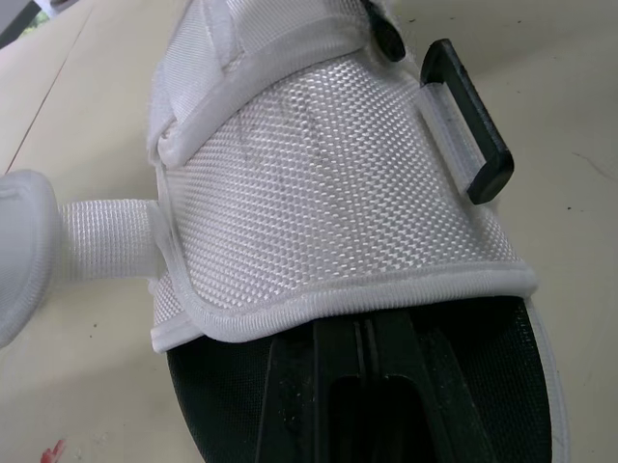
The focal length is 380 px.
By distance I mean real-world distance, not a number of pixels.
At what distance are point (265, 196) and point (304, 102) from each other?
2.3cm

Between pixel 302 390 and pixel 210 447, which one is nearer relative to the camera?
pixel 302 390

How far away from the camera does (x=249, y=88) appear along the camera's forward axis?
3.56 inches

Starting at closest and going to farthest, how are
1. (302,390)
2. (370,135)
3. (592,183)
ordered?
1. (302,390)
2. (370,135)
3. (592,183)

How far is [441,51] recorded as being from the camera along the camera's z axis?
0.09 m

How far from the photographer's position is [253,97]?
9.2cm

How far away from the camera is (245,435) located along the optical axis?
0.309 ft

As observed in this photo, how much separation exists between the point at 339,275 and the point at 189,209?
51 millimetres

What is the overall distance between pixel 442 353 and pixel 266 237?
0.134 feet

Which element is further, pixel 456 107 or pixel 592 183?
pixel 592 183

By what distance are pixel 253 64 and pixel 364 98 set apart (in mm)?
27

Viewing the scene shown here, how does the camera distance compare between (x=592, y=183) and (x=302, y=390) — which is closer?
(x=302, y=390)

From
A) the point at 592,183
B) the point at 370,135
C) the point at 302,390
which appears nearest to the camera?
the point at 302,390

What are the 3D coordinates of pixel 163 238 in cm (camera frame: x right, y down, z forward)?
(-4.0, 0.2, 10.5)

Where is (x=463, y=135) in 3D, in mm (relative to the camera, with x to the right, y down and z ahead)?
(34, -21, 84)

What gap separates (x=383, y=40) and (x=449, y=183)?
39 millimetres

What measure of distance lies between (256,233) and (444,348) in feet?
0.14

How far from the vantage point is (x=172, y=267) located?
0.333 ft

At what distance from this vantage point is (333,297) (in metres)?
0.07

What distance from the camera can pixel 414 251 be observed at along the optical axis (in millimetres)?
74

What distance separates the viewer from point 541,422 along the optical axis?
0.265 feet

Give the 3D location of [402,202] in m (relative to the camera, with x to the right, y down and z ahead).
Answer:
(0.019, -0.006, 0.079)

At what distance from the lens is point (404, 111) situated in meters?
0.09
